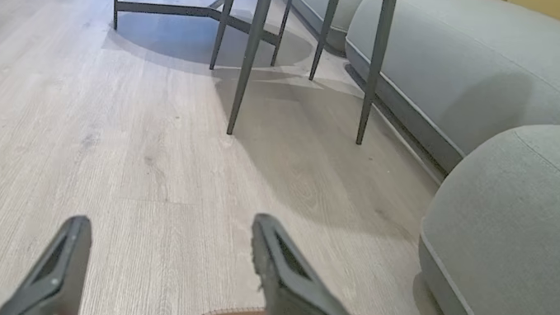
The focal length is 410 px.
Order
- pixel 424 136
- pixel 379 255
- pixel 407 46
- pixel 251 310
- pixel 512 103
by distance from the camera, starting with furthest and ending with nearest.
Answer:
pixel 407 46
pixel 424 136
pixel 512 103
pixel 379 255
pixel 251 310

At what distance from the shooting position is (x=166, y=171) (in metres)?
0.932

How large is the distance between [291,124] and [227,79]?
0.339 metres

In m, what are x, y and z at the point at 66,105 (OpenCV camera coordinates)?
(-0.616, -0.159, 1.076)

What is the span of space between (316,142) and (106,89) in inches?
26.25

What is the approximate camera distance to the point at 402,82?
1.376m

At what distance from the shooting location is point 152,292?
0.645 m

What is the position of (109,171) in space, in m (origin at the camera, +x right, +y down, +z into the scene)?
(-0.394, 0.029, 0.879)

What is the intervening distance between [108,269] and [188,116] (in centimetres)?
60.9

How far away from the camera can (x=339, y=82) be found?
1663mm

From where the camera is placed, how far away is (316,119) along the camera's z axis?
1.332m

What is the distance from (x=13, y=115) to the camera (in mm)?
972

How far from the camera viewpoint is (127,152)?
962 mm

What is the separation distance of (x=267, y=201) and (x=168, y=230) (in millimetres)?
251

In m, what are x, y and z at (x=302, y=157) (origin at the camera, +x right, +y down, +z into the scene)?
(0.054, 0.000, 1.124)

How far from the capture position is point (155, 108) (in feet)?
3.849

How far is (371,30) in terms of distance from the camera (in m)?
1.627

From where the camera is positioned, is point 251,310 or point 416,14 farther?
point 416,14

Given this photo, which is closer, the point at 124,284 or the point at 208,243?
the point at 124,284

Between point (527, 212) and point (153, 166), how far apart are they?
705 millimetres

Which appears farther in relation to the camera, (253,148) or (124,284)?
(253,148)

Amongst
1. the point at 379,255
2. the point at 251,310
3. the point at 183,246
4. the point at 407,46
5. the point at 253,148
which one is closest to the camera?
the point at 251,310

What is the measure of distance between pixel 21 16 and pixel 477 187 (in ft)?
5.946
